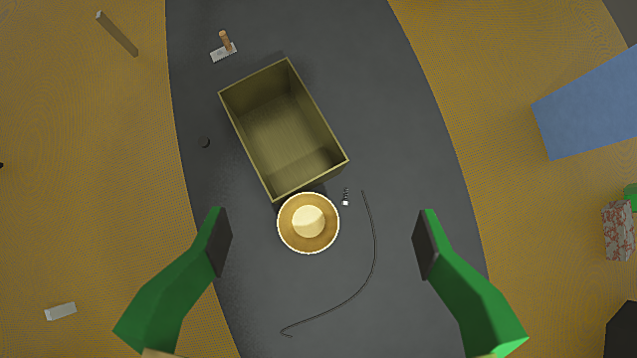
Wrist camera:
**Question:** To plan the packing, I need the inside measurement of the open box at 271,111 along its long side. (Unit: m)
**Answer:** about 0.21 m

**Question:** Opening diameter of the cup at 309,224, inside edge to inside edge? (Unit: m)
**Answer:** about 0.09 m

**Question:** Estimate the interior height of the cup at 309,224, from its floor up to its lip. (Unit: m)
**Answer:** about 0.13 m

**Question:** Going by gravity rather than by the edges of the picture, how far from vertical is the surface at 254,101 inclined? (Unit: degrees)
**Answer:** about 0°

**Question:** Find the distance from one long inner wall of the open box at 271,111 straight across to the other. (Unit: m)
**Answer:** about 0.13 m

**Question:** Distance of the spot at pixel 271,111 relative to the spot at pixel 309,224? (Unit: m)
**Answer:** about 0.26 m

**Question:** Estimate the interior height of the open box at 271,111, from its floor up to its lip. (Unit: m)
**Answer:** about 0.14 m

